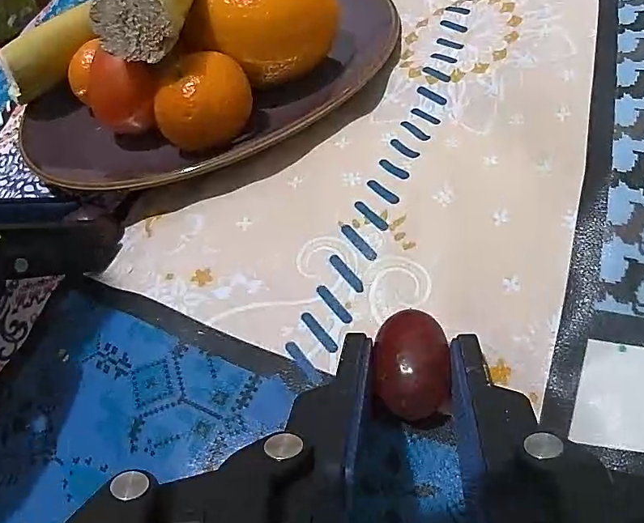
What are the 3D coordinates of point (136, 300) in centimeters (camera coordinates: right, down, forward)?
(-6.3, 1.4, 16.1)

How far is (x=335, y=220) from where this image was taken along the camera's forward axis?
0.157 meters

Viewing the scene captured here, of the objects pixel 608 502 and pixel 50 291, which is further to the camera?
pixel 50 291

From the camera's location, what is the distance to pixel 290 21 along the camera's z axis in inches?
7.00

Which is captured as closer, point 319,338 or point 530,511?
point 530,511

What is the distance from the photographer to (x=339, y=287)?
144mm

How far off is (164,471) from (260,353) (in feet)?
0.144

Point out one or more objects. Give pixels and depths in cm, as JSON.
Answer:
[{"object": "red grape", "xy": [412, 363], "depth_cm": 11.3}, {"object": "plate", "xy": [339, 83], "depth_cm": 19.3}]

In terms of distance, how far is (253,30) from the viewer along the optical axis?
0.177m

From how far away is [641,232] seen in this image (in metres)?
0.111

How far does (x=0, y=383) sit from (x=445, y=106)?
0.193m

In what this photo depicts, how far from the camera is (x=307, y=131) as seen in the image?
0.600 ft

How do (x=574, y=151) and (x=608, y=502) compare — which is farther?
(x=574, y=151)

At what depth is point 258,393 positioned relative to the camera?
13.2cm

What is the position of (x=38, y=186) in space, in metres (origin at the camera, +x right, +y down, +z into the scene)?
(-0.134, -0.032, 0.206)

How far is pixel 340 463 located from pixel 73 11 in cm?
26.0

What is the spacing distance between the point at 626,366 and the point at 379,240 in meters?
0.078

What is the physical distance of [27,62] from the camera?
20.4cm
